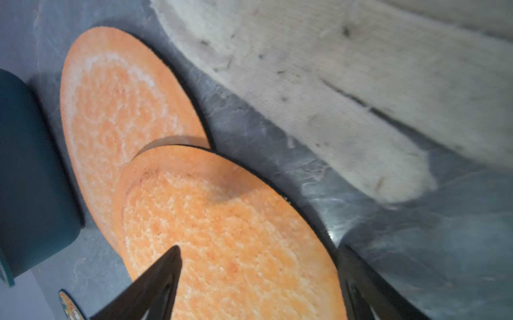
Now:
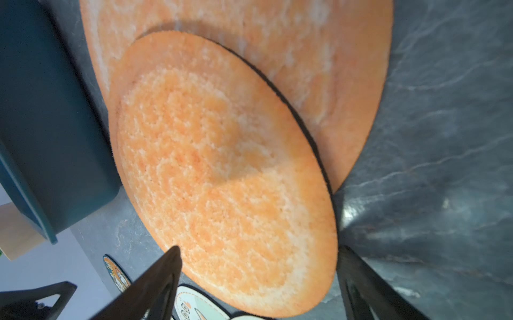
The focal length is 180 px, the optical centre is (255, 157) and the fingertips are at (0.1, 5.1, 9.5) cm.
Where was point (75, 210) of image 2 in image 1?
[37, 253]
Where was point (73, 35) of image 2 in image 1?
[53, 114]
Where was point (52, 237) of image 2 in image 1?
[10, 280]
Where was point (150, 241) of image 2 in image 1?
[104, 279]
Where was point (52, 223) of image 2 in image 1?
[12, 269]
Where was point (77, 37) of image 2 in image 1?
[55, 116]
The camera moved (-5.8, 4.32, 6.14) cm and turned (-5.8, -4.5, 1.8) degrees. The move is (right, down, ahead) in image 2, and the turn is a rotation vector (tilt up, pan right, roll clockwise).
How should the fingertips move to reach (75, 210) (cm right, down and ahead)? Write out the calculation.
In image 1: (37, 253)
Lens distortion: small, but non-square pixels can throw off triangulation
Depth by eye ≈ 17.7 cm
Right of the camera ≈ -17.9 cm
Down from the camera ≈ 4.9 cm
From the fingertips = (right, down, depth) - fingertips = (-17.9, 4.9, 17.7) - (0.1, 5.1, 9.5) = (-18.0, -0.2, 8.2) cm
Is that point where the fingertips would close? no
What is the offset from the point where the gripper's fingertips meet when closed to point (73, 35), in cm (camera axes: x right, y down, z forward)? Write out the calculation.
In image 1: (53, 114)
Lens distortion: small
Without the rotation = (53, 114) rotated by (5.8, 4.5, -1.8) degrees = (76, 104)
Parallax in y = 104 - 35 = 69 px
Pixels from centre = 104 - 157 = -53 px
Depth = (focal length * move down - pixels from centre * move ahead) / parallax = (180 * 4.32 - (-53) * 6.14) / 69 = (777.6 - (-325.42)) / 69 = 1103.02 / 69 = 16.0 cm
Right of the camera ≈ -16.3 cm
Down from the camera ≈ -10.2 cm
From the fingertips = (right, down, depth) - fingertips = (-16.3, -10.2, 16.0) - (0.1, 5.1, 9.5) = (-16.4, -15.3, 6.5) cm
Is that point where the fingertips would close? no
